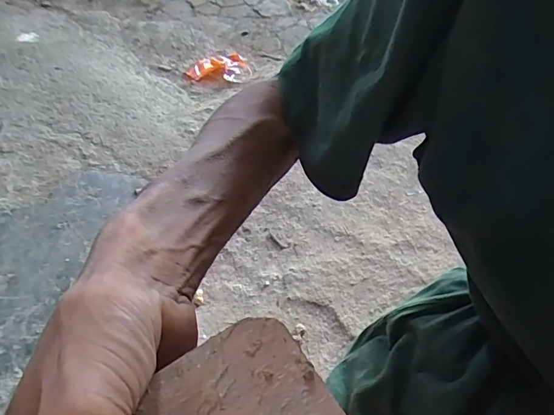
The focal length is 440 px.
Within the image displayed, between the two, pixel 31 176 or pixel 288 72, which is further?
pixel 31 176

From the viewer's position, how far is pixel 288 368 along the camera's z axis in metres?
0.17

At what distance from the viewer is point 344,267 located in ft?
2.49

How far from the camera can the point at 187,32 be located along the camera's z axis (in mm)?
1370

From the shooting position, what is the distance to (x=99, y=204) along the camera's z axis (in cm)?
81.0

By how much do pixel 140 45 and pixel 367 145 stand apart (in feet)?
3.90

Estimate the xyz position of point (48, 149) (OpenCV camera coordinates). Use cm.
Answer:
(-46.9, -11.9, 89.8)

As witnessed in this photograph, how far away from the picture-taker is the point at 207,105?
105.7 cm

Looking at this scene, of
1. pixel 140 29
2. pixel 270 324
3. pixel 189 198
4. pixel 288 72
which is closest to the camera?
pixel 270 324

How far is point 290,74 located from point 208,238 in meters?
0.15

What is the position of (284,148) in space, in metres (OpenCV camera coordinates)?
(0.006, -0.045, 0.332)

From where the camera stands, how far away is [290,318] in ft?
2.29

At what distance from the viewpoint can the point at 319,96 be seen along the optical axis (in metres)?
0.30

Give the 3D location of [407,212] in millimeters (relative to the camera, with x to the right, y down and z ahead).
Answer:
(256, 9, 853)

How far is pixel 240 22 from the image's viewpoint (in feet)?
4.55

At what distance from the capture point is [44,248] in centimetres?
74.0

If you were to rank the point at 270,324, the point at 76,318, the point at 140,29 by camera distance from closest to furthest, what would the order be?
the point at 76,318 → the point at 270,324 → the point at 140,29

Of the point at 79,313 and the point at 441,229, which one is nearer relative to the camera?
the point at 79,313

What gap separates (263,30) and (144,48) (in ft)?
1.19

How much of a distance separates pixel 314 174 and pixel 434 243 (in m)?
0.58

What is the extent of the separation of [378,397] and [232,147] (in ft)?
0.81

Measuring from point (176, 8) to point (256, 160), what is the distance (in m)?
1.37

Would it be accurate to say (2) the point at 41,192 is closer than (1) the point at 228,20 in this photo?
Yes
